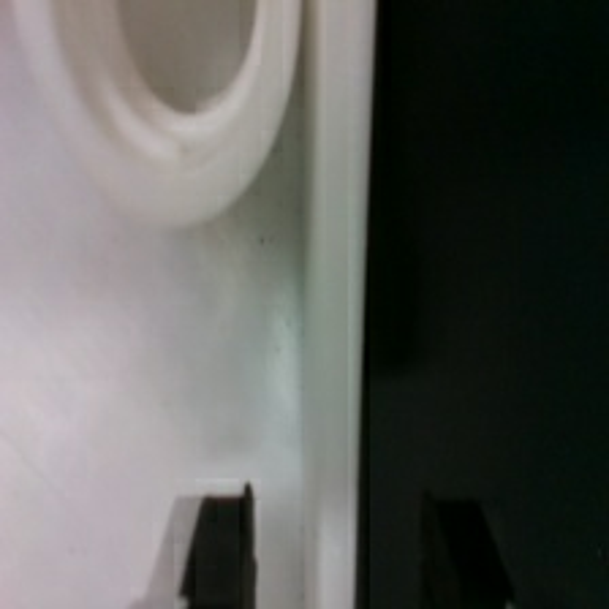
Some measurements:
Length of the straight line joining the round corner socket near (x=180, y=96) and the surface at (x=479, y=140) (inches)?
2.3

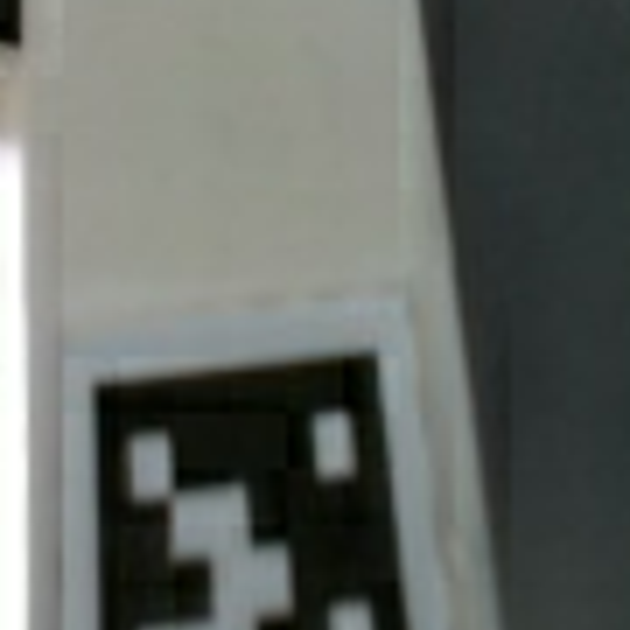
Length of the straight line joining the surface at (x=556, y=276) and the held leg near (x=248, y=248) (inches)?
5.5

